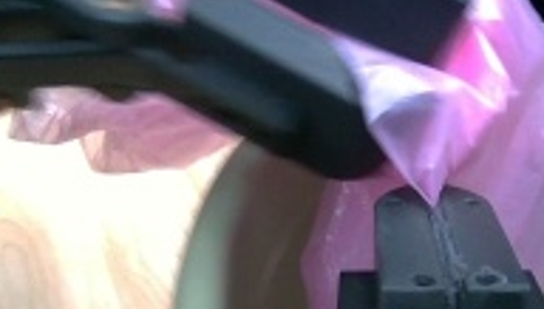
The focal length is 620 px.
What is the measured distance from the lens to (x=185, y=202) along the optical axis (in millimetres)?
410

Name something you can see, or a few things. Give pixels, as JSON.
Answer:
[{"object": "pink bag", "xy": [488, 94]}]

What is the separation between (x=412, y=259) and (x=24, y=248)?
1.109 feet

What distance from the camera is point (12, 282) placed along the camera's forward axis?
0.361 m

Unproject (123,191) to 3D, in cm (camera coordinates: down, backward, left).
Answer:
(2.4, -41.7, 9.3)

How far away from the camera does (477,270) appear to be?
0.080 metres

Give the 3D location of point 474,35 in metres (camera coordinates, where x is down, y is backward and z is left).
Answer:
(-0.024, -0.121, -0.041)

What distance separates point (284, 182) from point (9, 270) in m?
0.275

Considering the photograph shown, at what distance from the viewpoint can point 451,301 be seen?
0.253ft

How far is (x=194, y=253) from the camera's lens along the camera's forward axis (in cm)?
11.3

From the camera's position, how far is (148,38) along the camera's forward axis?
98mm

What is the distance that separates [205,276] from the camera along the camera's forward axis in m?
0.109

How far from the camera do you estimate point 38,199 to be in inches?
16.17
